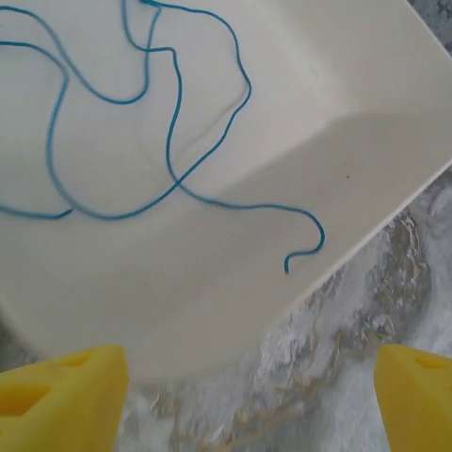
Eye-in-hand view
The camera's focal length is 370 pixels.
Query: In the end effector frame, what up/down move lines me up with the white tray at (359,113) in cm? Use signs: + is up.
Result: +3.1
Query: Sideways distance, fingertips to the white tray at (359,113) in cm? Positive means right.
Result: +7.9
Query: How far is it, along the gripper's heading, from the fingertips to the white tray at (359,113) in cm?
Result: 20.8
